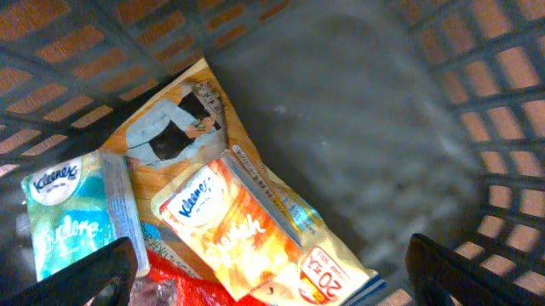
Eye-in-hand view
Q: From the spot where the gripper fingertips meet, where is the blue-green tissue pack? I want three numbers in millimetres, along the camera axes x forward, y left, z up.
A: (50, 106, 3)
